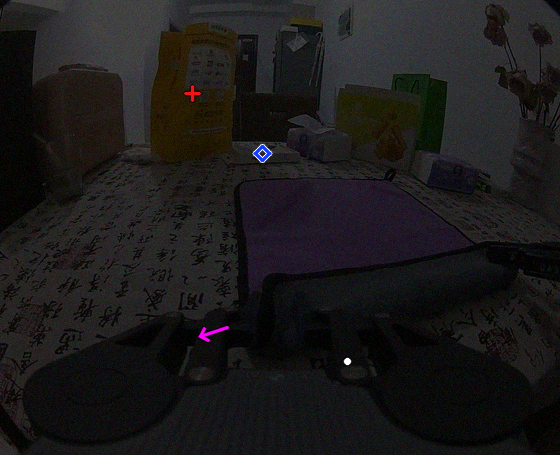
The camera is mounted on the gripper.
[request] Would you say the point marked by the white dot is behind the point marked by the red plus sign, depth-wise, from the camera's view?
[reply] no
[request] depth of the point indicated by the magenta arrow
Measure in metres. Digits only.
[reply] 0.076
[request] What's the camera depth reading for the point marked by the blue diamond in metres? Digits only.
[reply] 0.501
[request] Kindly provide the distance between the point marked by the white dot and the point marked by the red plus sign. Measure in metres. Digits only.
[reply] 0.527
